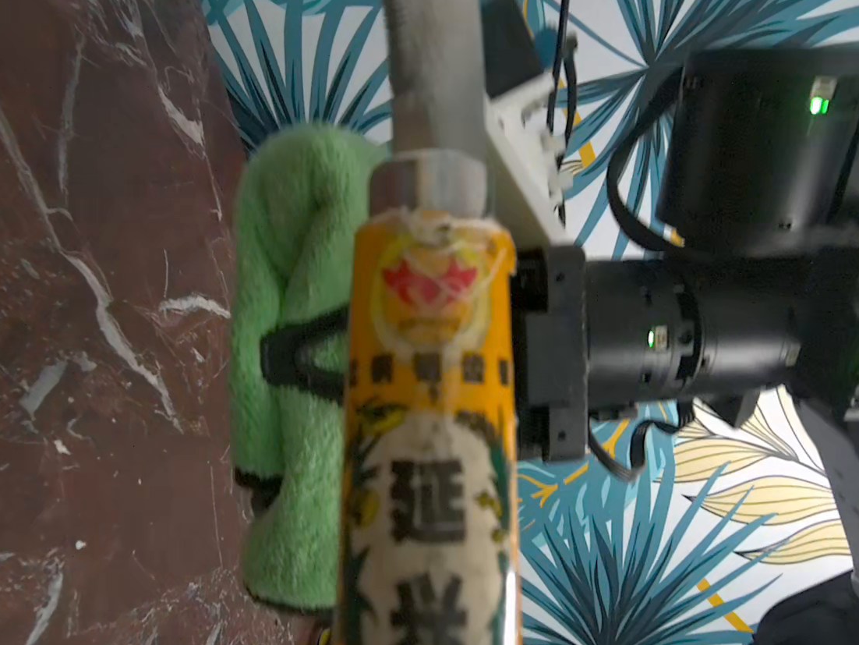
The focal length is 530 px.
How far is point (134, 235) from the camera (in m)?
0.324
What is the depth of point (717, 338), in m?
0.194
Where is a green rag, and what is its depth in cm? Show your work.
Pixel: (301, 196)
Endpoints: (263, 601), (317, 125)
Size in the image = sqrt((317 - 263)^2 + (601 - 125)^2) = 479 px
Physical size: about 14.1 cm
Distance from the camera = focal length * physical size / size in the image = 530 * 14.1 / 479 = 15.6 cm
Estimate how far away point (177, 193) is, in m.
0.390
